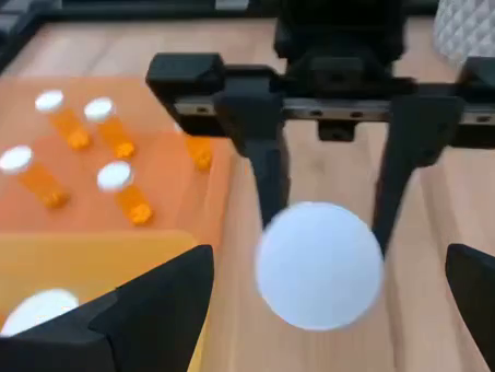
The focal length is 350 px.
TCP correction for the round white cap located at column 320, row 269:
0.003 m left and 0.008 m down
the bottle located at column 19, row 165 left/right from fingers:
0.246 m left
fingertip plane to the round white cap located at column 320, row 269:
0.009 m
